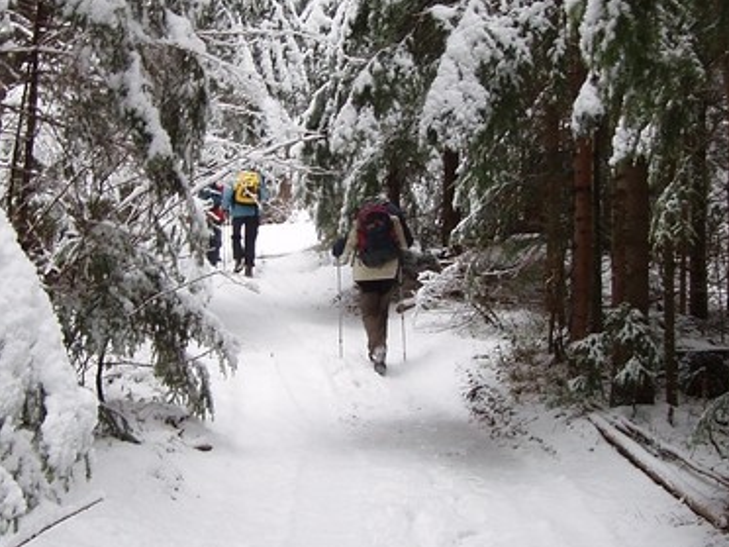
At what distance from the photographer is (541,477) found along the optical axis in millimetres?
8427

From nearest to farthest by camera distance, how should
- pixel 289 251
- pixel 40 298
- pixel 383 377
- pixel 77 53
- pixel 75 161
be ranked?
pixel 40 298, pixel 77 53, pixel 75 161, pixel 383 377, pixel 289 251

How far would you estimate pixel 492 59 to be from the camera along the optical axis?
8.71 m

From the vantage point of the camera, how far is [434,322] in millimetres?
15406

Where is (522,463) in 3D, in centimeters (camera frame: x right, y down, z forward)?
(138, 167, 886)

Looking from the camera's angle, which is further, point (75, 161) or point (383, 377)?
point (383, 377)

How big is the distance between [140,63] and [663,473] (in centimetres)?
488

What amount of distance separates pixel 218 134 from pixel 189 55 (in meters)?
8.57

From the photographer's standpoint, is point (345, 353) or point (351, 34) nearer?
point (351, 34)

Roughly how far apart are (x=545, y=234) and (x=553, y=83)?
9.74 feet

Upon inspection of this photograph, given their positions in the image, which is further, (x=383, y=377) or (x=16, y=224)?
(x=383, y=377)

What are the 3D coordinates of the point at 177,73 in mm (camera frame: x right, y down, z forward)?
(-1317, -1406, 6757)

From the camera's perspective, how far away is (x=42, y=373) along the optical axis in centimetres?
319

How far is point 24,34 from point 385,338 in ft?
21.5

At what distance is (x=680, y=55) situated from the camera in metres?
6.25

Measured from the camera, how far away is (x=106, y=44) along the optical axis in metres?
5.98

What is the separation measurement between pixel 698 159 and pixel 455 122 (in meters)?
2.72

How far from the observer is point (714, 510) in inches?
268

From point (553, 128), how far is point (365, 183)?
2.64m

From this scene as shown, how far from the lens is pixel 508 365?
1246cm

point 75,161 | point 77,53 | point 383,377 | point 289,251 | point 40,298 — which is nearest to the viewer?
point 40,298

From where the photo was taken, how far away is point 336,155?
12445 millimetres

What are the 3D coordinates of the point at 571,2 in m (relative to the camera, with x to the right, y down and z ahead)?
(1.08, -1.42, 5.13)
